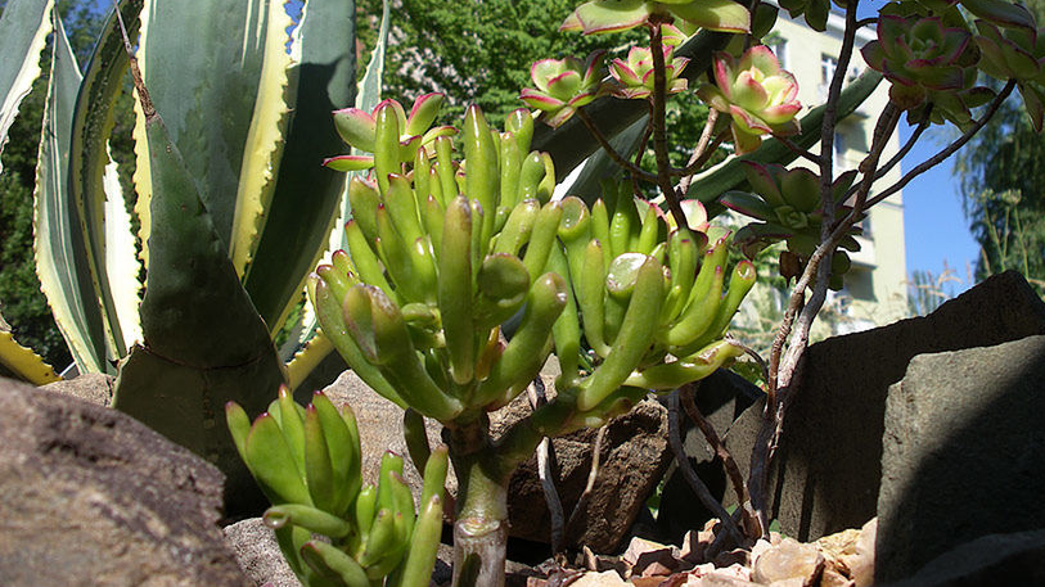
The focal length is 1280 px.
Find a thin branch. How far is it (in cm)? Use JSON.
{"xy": [661, 123], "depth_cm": 66.7}
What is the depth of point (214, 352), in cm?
71.6
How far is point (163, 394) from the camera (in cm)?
72.1
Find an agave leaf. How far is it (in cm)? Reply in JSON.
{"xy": [314, 120], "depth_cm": 102.3}
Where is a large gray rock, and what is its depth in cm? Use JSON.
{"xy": [526, 496], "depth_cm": 79.5}
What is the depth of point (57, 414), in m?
0.481
